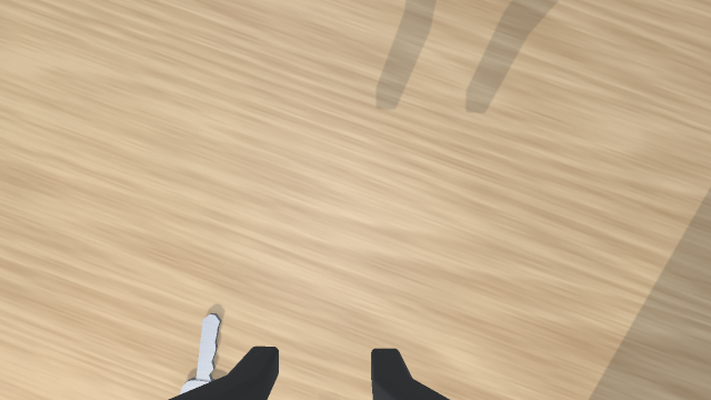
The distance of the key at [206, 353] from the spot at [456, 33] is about 0.20 m.
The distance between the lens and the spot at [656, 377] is 0.18 m.
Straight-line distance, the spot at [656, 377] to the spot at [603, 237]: 0.07 m.
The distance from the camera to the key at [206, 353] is 0.19 m.
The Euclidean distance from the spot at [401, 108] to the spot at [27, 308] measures 0.22 m.
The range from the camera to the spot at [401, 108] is 0.19 m.
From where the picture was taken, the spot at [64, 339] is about 0.19 m away.
